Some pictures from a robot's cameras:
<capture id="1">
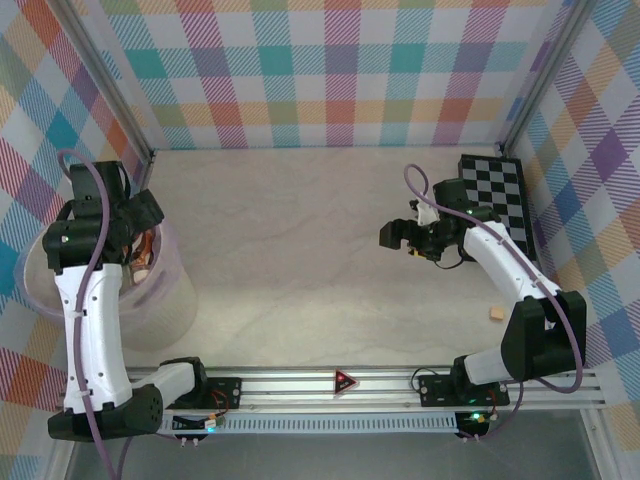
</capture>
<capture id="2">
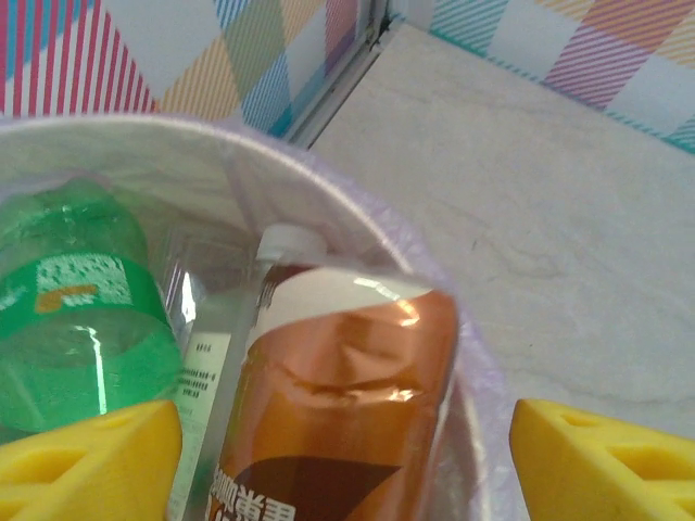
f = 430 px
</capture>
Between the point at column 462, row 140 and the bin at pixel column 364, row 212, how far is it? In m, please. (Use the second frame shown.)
0.417 metres
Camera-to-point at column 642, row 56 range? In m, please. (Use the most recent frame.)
0.490 metres
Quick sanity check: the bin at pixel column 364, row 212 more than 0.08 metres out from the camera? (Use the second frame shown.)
yes
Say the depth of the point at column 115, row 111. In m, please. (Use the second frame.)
0.297 metres
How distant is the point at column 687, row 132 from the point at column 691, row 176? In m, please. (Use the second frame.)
0.060 metres
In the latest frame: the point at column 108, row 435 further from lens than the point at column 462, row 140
no
